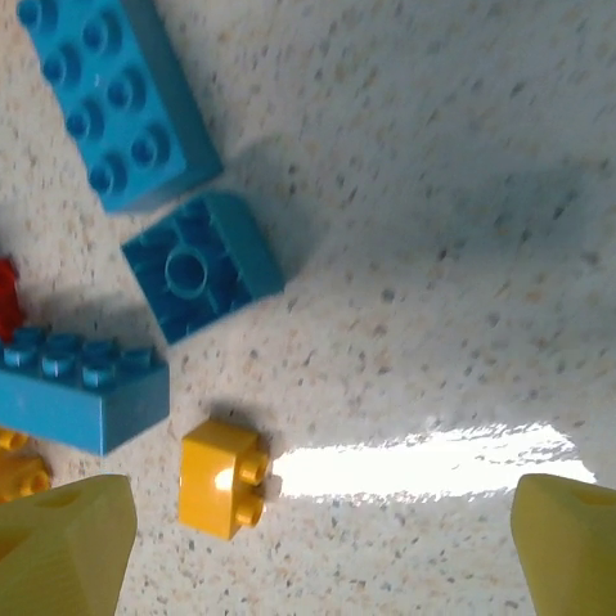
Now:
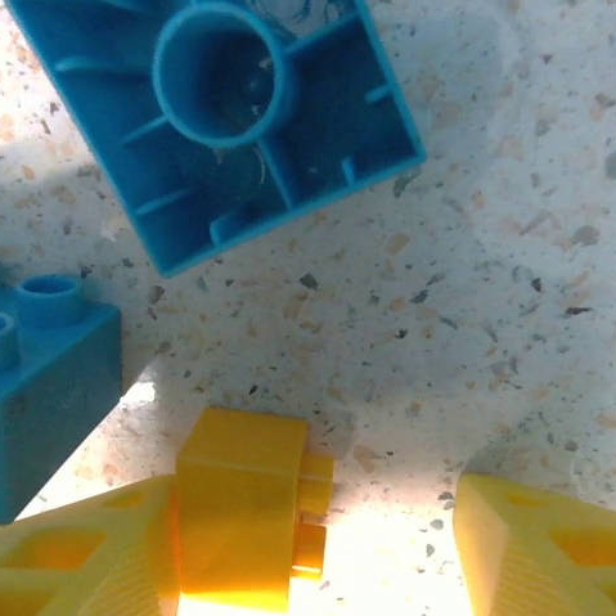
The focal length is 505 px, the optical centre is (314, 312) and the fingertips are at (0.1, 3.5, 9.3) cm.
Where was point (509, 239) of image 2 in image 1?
[344, 332]
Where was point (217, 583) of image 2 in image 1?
[197, 517]
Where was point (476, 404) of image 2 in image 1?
[343, 423]
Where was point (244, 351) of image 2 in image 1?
[226, 390]
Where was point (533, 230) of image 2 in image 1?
[354, 327]
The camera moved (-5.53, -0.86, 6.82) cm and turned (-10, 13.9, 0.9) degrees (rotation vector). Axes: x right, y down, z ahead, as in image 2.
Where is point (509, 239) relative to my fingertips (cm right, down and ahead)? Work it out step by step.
In image 1: (344, 332)
Lens distortion: small
Without the rotation = (344, 332) rotated by (10, -13.9, -0.9) degrees = (219, 243)
Shift in x = 219 - 509 = -290 px
Pixels from centre = 219 - 314 = -95 px
Depth = (focal length * move right - pixels from centre * move ahead) / shift = (505 * (-5.53) - (-95) * 6.82) / (-290) = (-2792.65 - (-647.9)) / (-290) = -2144.75 / (-290) = 7.4 cm
Right of the camera = (x - centre x) * depth / focal length = (509 - 314) * 7.4 / 505 = 2.9 cm
Down from the camera = (y - centre y) * depth / focal length = (239 - 312) * 7.4 / 505 = -1.1 cm
From the fingertips = (right, down, depth) - fingertips = (2.9, -1.1, 7.4) - (0.1, 3.5, 9.3) = (2.8, -4.6, -1.9) cm
Between the fingers? no
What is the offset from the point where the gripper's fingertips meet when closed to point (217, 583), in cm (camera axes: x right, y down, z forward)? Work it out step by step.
In image 1: (197, 517)
Lens distortion: small
Without the rotation = (197, 517) rotated by (10, -13.9, -0.9) degrees = (71, 436)
Shift in y = 436 - 583 = -147 px
Pixels from centre = 436 - 312 = 124 px
Depth = (focal length * move down - pixels from centre * move ahead) / shift = (505 * (-0.86) - 124 * 6.82) / (-147) = (-434.3 - 845.68) / (-147) = -1279.98 / (-147) = 8.7 cm
Right of the camera = (x - centre x) * depth / focal length = (217 - 314) * 8.7 / 505 = -1.7 cm
Down from the camera = (y - centre y) * depth / focal length = (583 - 312) * 8.7 / 505 = 4.7 cm
From the fingertips = (right, down, depth) - fingertips = (-1.7, 4.7, 8.7) - (0.1, 3.5, 9.3) = (-1.8, 1.2, -0.6) cm
Between the fingers? yes
